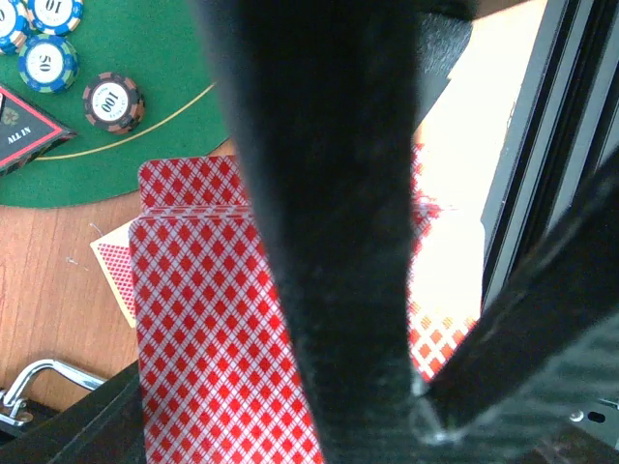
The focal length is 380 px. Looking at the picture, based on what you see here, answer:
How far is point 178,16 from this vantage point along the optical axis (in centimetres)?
26.0

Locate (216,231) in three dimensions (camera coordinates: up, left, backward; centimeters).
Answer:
(0.0, 1.6, -6.7)

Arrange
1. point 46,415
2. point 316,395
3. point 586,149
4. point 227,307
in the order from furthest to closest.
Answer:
point 46,415, point 586,149, point 227,307, point 316,395

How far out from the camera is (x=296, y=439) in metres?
0.070

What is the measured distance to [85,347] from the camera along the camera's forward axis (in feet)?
0.920

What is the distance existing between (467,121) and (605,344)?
24.6cm

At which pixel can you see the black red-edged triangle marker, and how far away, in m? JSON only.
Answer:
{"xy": [21, 125], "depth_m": 0.263}

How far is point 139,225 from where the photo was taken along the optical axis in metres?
0.067

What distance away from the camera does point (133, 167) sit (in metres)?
0.268

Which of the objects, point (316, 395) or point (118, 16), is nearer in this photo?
point (316, 395)

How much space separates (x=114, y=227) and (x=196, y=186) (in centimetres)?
23.3

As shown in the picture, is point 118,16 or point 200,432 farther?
point 118,16

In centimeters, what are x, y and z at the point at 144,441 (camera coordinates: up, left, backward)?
(-4.0, 3.1, -7.2)

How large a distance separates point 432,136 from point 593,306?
23.9cm

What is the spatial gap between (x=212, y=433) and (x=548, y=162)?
0.279 meters

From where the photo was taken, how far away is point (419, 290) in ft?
0.224

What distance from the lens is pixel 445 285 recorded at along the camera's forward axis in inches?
2.68

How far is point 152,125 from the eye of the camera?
266 millimetres
